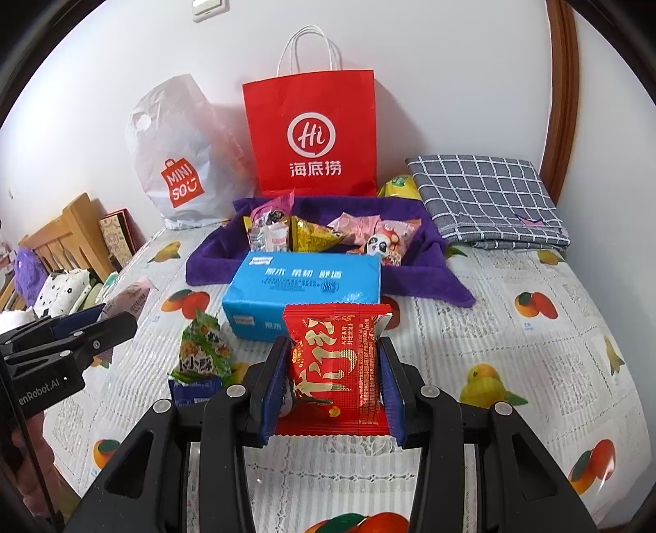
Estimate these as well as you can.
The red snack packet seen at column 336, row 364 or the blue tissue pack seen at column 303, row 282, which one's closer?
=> the red snack packet
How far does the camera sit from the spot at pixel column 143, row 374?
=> around 0.220 meters
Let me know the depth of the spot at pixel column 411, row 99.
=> around 0.406 meters
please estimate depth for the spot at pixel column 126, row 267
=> around 0.393 meters
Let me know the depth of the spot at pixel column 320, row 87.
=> around 0.324 meters
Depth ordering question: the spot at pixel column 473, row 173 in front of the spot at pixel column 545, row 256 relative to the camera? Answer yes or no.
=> no
